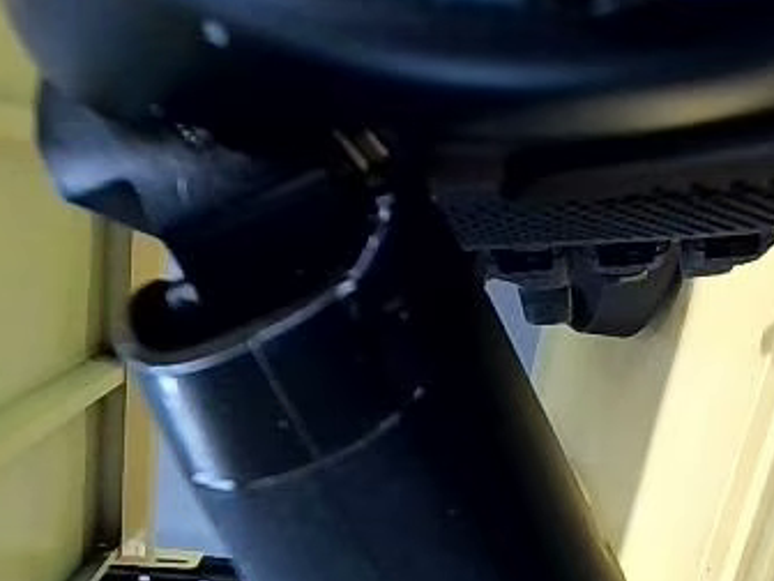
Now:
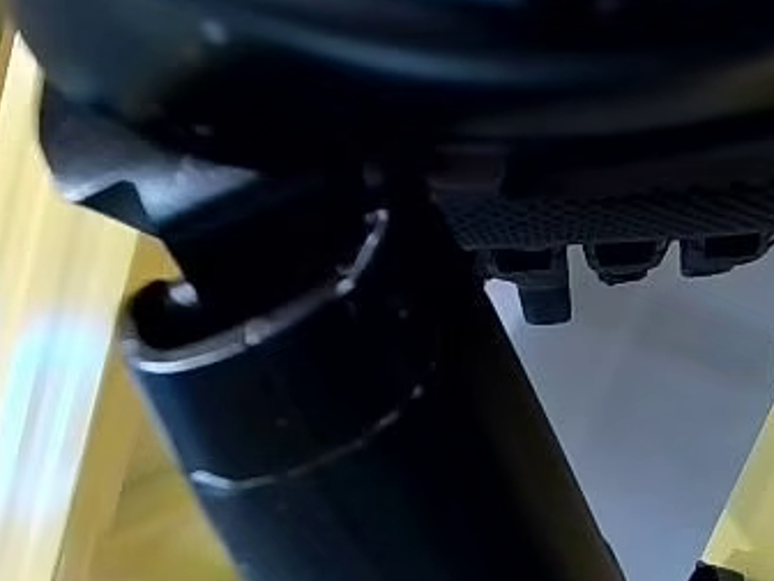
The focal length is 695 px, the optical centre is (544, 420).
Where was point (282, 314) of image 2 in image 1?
on the gripper
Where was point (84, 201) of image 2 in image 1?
on the gripper
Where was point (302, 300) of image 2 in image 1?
on the gripper
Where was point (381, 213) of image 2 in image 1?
on the gripper
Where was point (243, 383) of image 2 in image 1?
on the gripper
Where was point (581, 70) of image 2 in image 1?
on the gripper
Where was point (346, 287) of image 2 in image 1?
on the gripper
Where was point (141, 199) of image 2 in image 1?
on the gripper
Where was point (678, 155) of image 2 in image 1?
on the gripper
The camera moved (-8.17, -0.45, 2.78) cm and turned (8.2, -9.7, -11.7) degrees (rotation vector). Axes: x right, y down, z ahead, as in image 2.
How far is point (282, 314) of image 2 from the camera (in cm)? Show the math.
Same point in image 1: it moves with the camera, so can't triangulate
Estimated depth ~ 5.6 cm
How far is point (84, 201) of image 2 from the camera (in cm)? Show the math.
Same point in image 1: it moves with the camera, so can't triangulate
Estimated depth ~ 6.0 cm
